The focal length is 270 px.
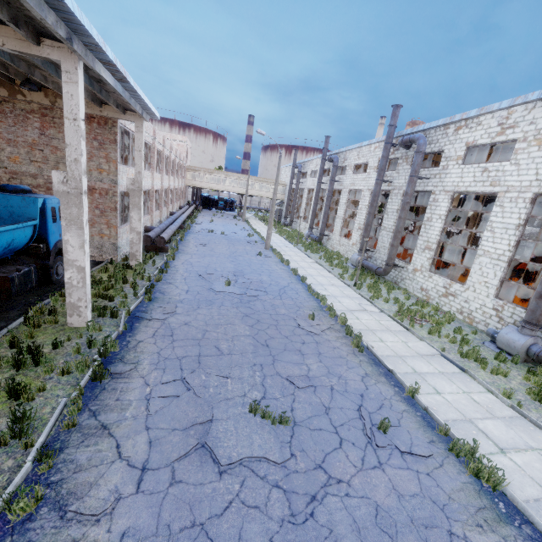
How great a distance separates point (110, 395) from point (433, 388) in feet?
30.4

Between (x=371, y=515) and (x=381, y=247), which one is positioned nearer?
(x=371, y=515)

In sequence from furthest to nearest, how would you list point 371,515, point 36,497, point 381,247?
1. point 381,247
2. point 371,515
3. point 36,497

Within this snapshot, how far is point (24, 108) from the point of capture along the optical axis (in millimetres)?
13102

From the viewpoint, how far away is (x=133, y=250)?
15.3 metres

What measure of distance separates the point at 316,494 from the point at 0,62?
1683cm

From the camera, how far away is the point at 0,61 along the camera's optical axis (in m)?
10.0

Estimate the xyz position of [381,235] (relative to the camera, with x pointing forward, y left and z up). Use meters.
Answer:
(22.95, -9.36, 3.05)

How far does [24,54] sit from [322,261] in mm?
21502

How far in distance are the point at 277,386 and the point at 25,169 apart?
16.4 metres

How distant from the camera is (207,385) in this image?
23.5 feet

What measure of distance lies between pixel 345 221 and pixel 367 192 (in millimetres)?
5649

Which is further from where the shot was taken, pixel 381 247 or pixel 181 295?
pixel 381 247

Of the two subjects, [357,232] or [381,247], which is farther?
[357,232]

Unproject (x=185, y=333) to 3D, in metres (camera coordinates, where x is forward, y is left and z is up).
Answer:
(9.60, 3.02, -2.21)

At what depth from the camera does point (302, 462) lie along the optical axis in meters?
5.53

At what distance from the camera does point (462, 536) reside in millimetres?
4656

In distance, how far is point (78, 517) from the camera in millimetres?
4133

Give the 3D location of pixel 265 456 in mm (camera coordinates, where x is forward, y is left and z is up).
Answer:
(5480, 111, -3742)

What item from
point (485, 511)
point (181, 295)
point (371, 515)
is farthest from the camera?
point (181, 295)

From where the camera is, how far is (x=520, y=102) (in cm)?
1293

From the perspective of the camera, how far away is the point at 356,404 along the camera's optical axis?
7.40 m

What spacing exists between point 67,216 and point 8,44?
4.20 m
